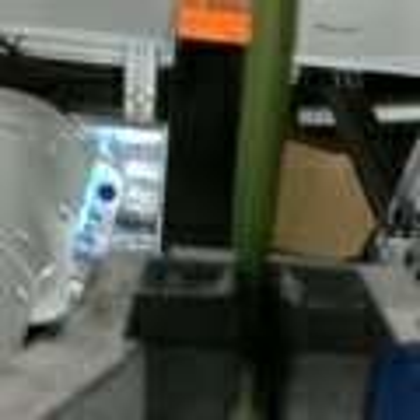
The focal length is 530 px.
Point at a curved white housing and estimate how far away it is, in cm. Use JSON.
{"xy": [36, 236], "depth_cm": 34.3}
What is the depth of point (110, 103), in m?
0.443
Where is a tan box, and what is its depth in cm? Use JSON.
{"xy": [323, 204], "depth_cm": 121.6}
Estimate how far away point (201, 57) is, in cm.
28.5
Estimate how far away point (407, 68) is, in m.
0.289
